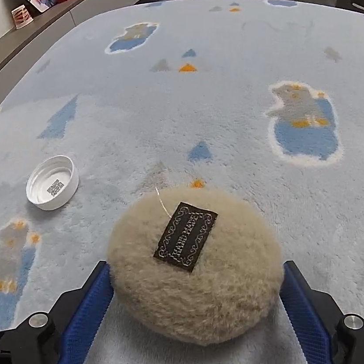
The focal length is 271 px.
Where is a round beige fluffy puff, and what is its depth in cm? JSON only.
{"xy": [191, 299], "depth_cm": 9.1}
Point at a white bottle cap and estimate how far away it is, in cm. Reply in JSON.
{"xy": [53, 183], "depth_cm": 17.2}
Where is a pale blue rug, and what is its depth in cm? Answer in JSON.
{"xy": [283, 211], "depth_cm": 14.3}
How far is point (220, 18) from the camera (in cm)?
28.2
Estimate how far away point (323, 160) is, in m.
0.157
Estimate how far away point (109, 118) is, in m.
0.200
